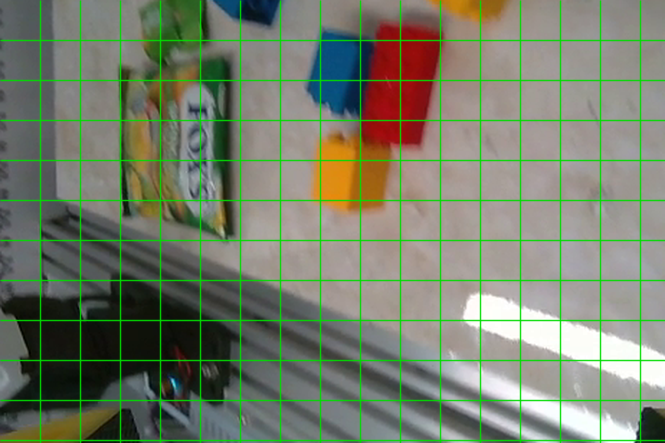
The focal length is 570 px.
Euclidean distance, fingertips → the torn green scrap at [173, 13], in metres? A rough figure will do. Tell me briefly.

I estimate 0.44 m.

